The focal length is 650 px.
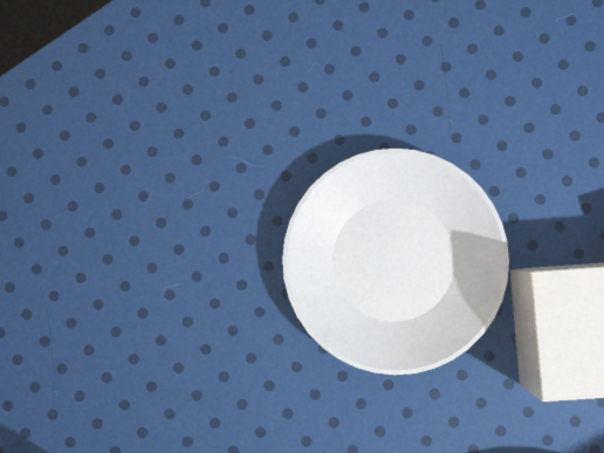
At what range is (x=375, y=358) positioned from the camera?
45.9 cm

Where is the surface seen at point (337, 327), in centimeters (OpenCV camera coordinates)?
(2.6, 7.2, 46.7)

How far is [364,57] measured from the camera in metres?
0.487

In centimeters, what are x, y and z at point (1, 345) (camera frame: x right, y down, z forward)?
(-22.4, 8.9, 49.8)

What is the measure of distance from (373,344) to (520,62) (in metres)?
0.236

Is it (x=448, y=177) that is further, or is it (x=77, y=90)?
(x=77, y=90)

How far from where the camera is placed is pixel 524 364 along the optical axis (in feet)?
1.474

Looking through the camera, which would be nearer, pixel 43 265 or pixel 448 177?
pixel 448 177

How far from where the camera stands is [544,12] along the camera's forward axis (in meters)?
0.479

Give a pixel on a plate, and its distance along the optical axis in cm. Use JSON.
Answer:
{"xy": [396, 261], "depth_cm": 47.5}

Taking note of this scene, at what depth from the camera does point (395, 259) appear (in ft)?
1.560

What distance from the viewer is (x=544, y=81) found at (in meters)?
0.477

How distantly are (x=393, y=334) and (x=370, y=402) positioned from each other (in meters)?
0.054

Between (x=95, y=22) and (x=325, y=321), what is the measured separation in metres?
0.287

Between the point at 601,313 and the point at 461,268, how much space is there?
9.9 cm

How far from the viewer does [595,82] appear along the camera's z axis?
474 millimetres

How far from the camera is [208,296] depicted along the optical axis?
488 mm

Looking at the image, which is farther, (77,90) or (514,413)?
(77,90)
